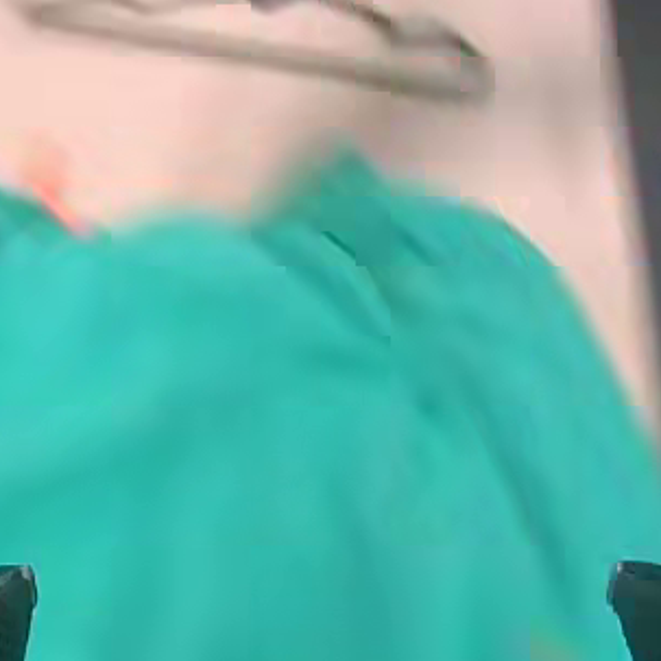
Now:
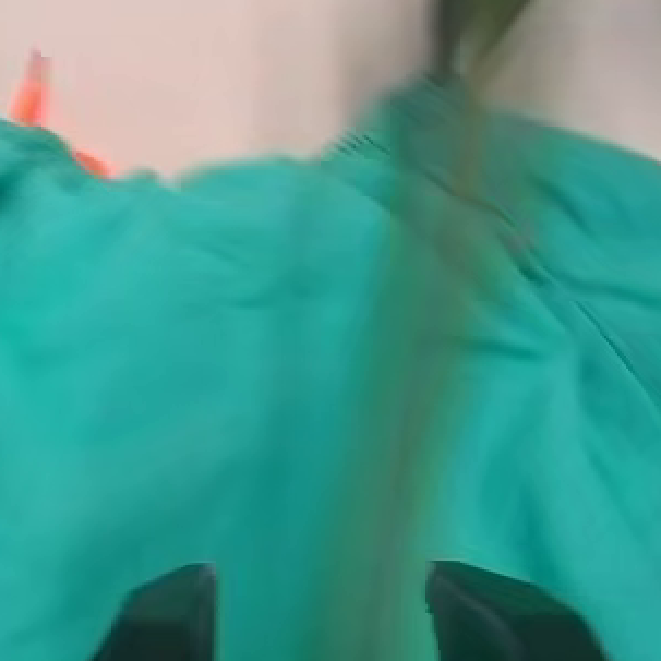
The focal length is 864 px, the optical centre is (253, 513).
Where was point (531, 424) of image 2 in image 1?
[364, 419]
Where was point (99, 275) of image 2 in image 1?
[47, 302]
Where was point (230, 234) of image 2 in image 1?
[148, 273]
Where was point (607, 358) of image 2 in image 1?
[431, 370]
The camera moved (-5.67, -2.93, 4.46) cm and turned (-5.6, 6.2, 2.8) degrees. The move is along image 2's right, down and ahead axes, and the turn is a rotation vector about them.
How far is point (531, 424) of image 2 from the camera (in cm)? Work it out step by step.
Same point in image 1: (364, 419)
Lens distortion: small
Corrected for the turn = (364, 419) rotated by (5.6, -6.2, -2.8) degrees = (264, 330)
Parallax in x = 264 - 531 = -267 px
Pixels from centre = 264 - 253 = 11 px
Depth = (focal length * move right - pixels from centre * move ahead) / parallax = (864 * (-5.67) - 11 * 4.46) / (-267) = (-4898.88 - 49.06) / (-267) = -4947.94 / (-267) = 18.5 cm
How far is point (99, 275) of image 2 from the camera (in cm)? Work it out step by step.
Same point in image 1: (47, 302)
Lens distortion: small
Corrected for the turn = (47, 302) rotated by (5.6, -6.2, -2.8) degrees = (-76, 215)
Parallax in x = -76 - 99 = -175 px
Pixels from centre = -76 - 253 = -329 px
Depth = (focal length * move right - pixels from centre * move ahead) / parallax = (864 * (-5.67) - (-329) * 4.46) / (-175) = (-4898.88 - (-1467.34)) / (-175) = -3431.54 / (-175) = 19.6 cm
